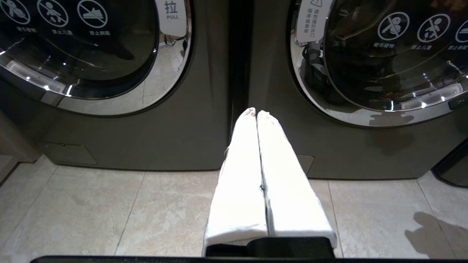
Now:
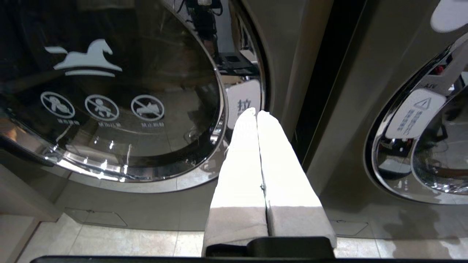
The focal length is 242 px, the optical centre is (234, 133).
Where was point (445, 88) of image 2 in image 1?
out of view
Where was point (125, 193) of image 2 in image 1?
[88, 118]
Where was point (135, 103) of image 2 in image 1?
[80, 7]
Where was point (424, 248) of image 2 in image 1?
[372, 188]
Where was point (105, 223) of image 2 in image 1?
[77, 161]
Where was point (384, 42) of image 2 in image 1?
out of view
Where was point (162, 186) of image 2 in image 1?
[118, 107]
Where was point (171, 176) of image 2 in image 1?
[124, 93]
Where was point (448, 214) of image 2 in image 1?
[383, 144]
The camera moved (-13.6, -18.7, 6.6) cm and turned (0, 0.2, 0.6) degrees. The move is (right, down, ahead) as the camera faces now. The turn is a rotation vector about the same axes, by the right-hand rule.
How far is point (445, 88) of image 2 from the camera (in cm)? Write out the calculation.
Same point in image 1: out of view, so can't triangulate
Depth by eye ≈ 33.0 cm
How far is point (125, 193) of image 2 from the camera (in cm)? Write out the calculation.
Same point in image 1: (88, 118)
Lens distortion: small
Without the rotation = (88, 118) rotated by (0, -0.2, -0.6) degrees = (87, 120)
Parallax in y = 120 − 193 = -73 px
Pixels from centre = 120 − 133 = -13 px
Depth = (focal length × move down − pixels from centre × move ahead) ÷ parallax = (242 × (-18.7) − (-13) × 6.6) ÷ (-73) = (-4525.4 − (-85.8)) ÷ (-73) = -4439.6 ÷ (-73) = 60.8 cm
